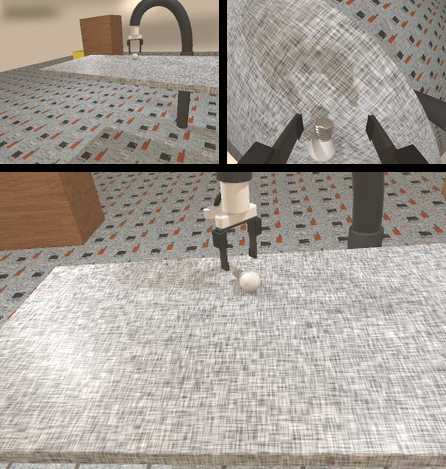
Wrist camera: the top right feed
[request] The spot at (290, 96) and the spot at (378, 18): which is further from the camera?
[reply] the spot at (378, 18)
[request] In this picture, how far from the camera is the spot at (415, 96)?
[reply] 14.3 cm
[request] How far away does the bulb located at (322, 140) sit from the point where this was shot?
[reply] 11.7 cm
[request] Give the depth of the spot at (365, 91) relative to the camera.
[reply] 14.1 cm
